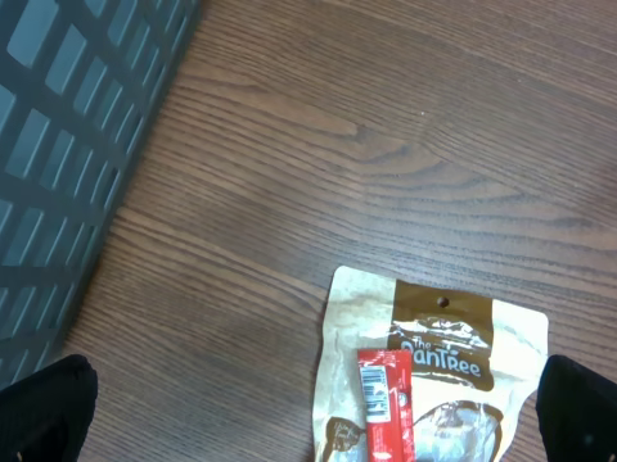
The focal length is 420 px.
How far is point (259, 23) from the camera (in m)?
0.318
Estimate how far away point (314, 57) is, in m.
0.316
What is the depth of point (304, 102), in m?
0.311
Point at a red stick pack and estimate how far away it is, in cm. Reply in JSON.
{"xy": [383, 363], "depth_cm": 26.1}
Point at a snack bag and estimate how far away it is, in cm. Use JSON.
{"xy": [476, 339], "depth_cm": 27.7}
